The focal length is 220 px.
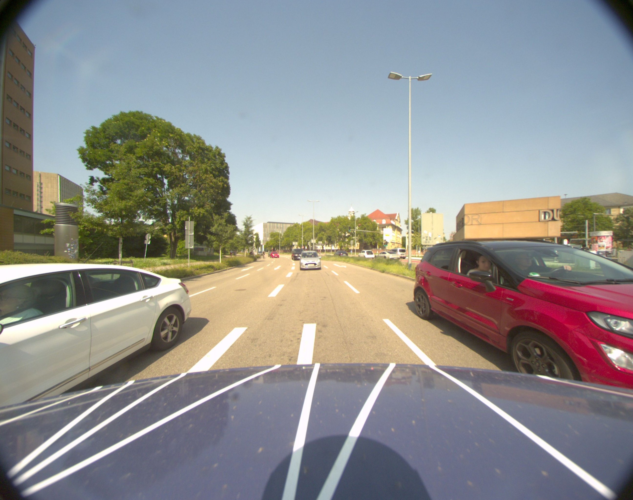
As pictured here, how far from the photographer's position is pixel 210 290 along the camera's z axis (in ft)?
32.6

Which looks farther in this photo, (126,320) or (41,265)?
(41,265)

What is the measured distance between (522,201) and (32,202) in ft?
249

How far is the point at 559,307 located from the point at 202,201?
34310 mm

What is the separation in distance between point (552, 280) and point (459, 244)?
125 feet

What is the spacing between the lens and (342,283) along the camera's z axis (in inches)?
424

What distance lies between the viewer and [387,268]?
13977 mm

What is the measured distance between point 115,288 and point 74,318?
3.78 ft

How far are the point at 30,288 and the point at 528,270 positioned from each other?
240 inches

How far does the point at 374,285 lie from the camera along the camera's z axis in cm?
1007

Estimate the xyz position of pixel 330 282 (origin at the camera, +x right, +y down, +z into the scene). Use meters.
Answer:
(0.65, 1.53, 11.46)

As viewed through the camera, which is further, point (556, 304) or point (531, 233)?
point (531, 233)

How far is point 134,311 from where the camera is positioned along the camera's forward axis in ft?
9.90

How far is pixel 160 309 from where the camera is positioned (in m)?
3.49

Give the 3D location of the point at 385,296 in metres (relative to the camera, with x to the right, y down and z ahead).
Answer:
(2.34, 1.53, 7.64)

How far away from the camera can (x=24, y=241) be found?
19.3 m

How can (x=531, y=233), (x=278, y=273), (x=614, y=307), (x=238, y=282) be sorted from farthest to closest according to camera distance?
(x=531, y=233)
(x=278, y=273)
(x=238, y=282)
(x=614, y=307)

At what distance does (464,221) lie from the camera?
30.7 m

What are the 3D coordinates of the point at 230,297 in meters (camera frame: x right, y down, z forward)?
(-3.23, 1.67, 8.23)

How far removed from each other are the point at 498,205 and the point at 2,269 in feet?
138

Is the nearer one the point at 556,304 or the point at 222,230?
the point at 556,304

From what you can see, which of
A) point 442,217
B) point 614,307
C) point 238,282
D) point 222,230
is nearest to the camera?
point 614,307

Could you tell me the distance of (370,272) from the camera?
15587mm
